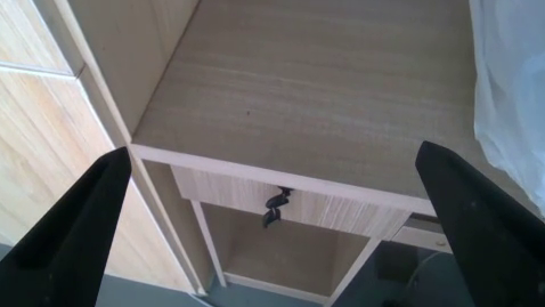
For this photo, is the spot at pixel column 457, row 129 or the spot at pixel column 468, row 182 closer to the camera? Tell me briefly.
The spot at pixel column 468, row 182 is closest.
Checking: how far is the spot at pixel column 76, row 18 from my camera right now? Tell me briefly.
It's roughly 25.7 cm from the lens.
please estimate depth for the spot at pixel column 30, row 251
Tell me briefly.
Close to 7.8 cm.
